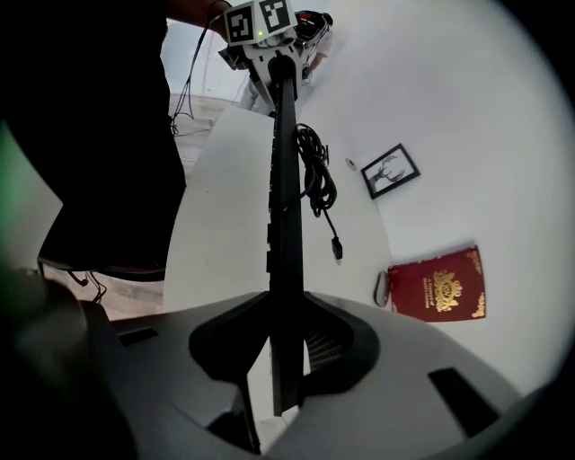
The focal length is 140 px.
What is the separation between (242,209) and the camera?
0.798ft

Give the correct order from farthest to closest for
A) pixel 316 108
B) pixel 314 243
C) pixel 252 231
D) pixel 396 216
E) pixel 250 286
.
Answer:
pixel 316 108
pixel 396 216
pixel 314 243
pixel 252 231
pixel 250 286

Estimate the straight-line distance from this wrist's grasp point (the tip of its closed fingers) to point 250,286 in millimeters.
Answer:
118

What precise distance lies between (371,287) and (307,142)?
376 mm

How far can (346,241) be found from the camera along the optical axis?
331 millimetres

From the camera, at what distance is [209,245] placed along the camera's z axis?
198 millimetres

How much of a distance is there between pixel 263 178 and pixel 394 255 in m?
0.484

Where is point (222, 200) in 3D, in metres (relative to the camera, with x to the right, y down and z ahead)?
(-0.121, -0.049, 0.232)

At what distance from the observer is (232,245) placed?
0.703 ft

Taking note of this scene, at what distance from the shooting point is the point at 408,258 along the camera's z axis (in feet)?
1.148

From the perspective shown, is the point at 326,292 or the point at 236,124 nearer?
the point at 326,292

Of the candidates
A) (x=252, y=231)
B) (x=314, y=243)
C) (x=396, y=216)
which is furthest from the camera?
(x=396, y=216)

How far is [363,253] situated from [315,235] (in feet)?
0.541

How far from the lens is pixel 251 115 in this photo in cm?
36.0

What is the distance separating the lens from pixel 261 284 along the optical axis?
212mm

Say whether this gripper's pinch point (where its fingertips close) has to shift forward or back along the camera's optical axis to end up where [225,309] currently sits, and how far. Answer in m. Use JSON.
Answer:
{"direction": "back", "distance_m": 0.040}

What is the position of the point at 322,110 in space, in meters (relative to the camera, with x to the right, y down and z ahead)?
(0.280, -0.936, 0.875)

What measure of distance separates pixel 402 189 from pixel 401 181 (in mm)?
28

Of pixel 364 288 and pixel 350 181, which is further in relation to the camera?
pixel 350 181

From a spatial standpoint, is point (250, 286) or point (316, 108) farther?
point (316, 108)

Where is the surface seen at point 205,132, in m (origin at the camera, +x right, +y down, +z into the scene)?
(-0.917, -1.050, 1.182)

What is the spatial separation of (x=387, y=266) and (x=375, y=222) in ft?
0.513

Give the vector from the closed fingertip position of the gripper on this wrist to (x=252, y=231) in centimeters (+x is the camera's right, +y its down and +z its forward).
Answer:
(-5.6, -4.6, 13.1)

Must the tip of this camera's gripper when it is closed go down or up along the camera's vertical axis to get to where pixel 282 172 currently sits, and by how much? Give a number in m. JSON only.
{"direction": "up", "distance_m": 0.100}

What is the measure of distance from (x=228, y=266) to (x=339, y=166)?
0.477 meters

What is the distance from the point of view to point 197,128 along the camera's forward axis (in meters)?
1.162

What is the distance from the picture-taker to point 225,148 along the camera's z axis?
274 millimetres
